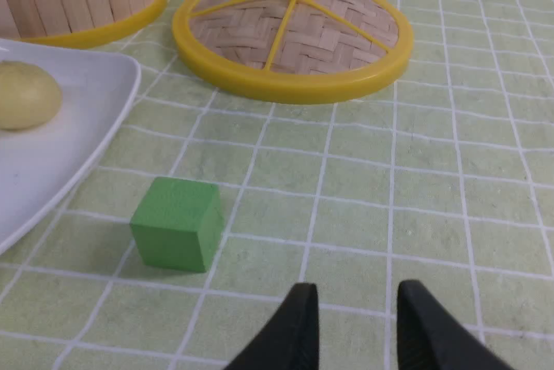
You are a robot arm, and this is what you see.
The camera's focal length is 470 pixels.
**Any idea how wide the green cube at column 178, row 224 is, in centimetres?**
5 centimeters.

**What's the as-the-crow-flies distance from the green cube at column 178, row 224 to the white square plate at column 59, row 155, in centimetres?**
13 centimeters.

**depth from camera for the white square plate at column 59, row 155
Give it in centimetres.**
30 centimeters.

